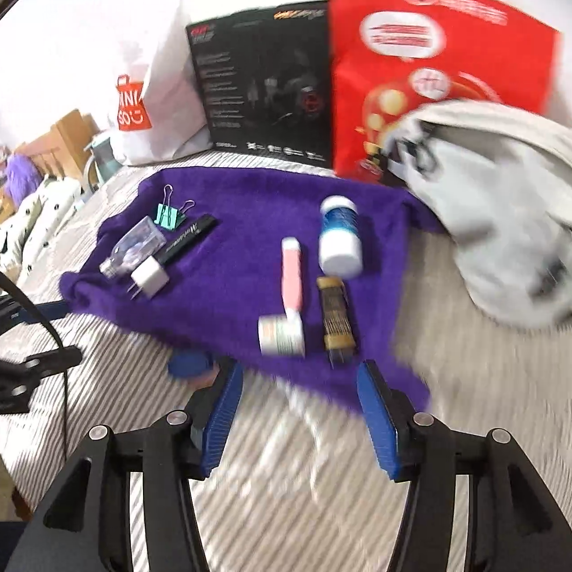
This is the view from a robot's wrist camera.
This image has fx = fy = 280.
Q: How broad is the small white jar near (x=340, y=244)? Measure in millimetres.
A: roughly 35 millimeters
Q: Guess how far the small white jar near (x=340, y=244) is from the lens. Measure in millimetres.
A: The camera is 228 millimeters from the small white jar near (x=340, y=244).
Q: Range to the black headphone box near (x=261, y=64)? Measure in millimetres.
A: Estimated at 249 millimeters.
